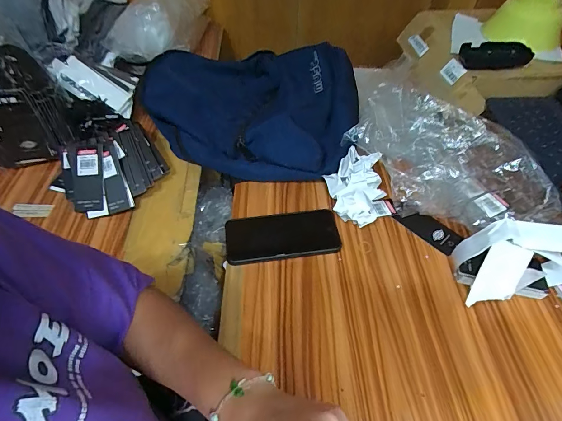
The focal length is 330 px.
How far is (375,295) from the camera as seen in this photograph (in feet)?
1.50

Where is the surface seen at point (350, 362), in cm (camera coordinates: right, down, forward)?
(8.5, 18.7, 40.4)

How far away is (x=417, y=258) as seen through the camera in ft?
1.61

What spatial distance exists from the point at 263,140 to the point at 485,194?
35.4cm

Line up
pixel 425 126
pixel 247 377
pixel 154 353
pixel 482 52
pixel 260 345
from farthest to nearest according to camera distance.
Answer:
pixel 482 52, pixel 425 126, pixel 260 345, pixel 154 353, pixel 247 377

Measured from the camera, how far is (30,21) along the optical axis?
0.60 m

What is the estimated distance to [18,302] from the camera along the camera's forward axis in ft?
0.65

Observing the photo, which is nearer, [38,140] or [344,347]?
[344,347]

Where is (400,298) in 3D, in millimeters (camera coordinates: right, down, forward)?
(165, 121, 452)

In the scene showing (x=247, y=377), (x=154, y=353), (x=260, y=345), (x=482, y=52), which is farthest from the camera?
(x=482, y=52)

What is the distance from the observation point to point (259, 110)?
62.4cm

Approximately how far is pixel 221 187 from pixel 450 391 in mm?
470

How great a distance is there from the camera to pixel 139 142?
0.56 metres

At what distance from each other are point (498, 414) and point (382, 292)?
17.8 centimetres

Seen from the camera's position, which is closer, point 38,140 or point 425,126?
point 425,126

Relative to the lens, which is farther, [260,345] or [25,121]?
[25,121]

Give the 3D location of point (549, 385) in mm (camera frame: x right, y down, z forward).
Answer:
(315, 206, 387)

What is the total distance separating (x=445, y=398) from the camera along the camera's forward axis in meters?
0.38

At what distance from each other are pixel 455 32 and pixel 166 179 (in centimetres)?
61.7

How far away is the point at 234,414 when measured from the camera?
0.758 ft

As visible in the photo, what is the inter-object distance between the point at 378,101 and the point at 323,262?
0.26 metres

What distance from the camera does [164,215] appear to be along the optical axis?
528 mm

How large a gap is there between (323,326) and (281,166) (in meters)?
0.27
